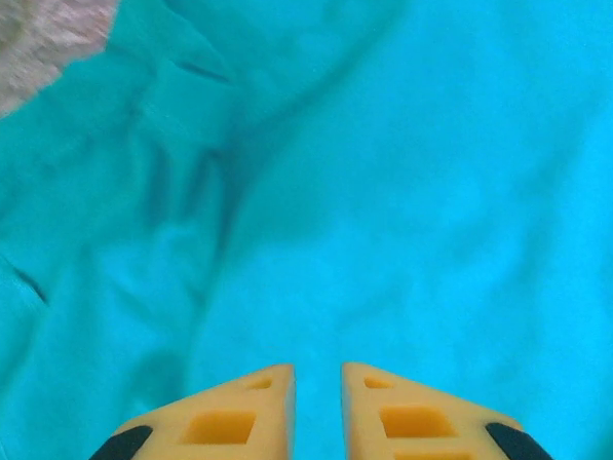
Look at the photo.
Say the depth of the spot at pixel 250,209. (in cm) That's 16.5 centimetres.
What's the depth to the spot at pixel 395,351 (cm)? I'd say 16.4 centimetres.
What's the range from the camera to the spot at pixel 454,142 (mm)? Roughly 164 millimetres from the viewpoint.
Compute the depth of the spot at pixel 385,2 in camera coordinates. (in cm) Roughly 16.9 centimetres from the viewpoint.
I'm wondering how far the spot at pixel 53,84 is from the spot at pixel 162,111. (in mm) Estimated: 46 millimetres.
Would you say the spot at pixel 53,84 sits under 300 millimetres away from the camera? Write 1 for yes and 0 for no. 1
